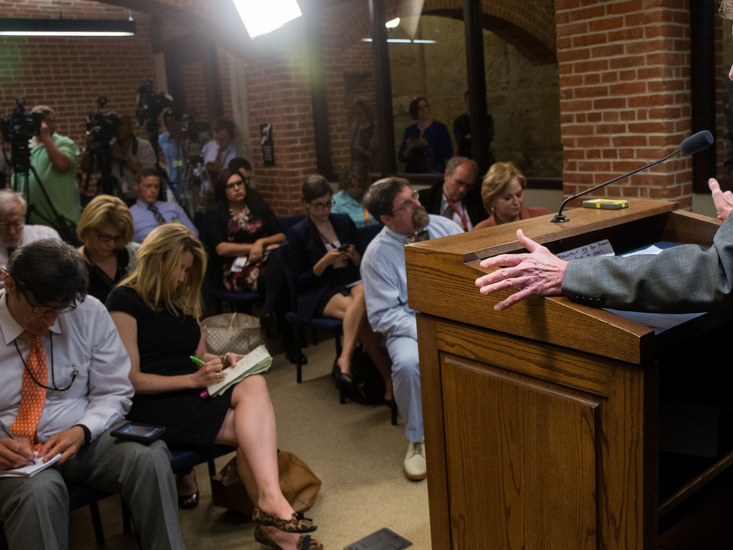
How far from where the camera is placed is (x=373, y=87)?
6.13m

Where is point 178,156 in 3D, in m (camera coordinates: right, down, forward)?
(-1.90, -1.20, 7.25)

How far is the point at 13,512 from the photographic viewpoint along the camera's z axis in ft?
7.05

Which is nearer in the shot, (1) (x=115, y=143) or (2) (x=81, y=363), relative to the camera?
(2) (x=81, y=363)

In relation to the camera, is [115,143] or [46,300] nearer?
[46,300]

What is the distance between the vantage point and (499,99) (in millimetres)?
4863

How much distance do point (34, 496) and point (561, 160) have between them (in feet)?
11.9

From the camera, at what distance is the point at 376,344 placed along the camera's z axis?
12.2 feet

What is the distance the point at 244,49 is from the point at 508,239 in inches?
226

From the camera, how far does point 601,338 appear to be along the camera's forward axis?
1230 millimetres

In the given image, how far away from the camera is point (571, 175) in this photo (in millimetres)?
4084

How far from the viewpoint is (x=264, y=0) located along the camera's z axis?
6.19m

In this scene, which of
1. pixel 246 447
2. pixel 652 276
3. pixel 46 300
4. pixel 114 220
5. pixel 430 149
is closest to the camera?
pixel 652 276

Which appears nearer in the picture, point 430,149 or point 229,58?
point 430,149

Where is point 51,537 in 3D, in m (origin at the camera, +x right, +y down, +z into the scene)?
(-0.90, 0.75, 2.14)

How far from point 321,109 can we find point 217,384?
14.3 ft

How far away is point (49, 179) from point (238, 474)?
3831 mm

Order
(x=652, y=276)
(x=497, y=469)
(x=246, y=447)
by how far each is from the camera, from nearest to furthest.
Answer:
(x=652, y=276), (x=497, y=469), (x=246, y=447)

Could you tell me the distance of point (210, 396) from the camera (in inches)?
108

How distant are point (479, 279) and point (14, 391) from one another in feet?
5.49

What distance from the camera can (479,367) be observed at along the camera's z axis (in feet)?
5.02

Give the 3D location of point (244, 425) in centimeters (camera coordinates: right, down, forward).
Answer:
(-45, 55, 267)

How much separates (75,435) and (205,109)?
23.6 ft
